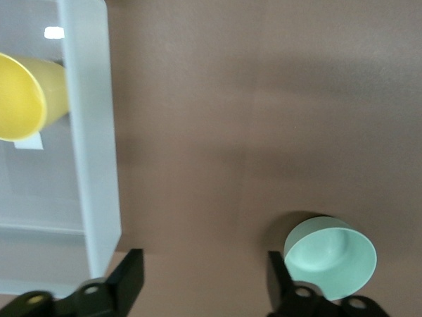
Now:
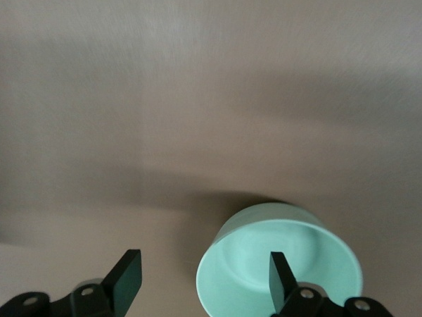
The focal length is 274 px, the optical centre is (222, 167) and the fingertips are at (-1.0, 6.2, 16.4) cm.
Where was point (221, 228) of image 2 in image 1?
[285, 241]
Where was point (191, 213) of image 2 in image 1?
[267, 232]
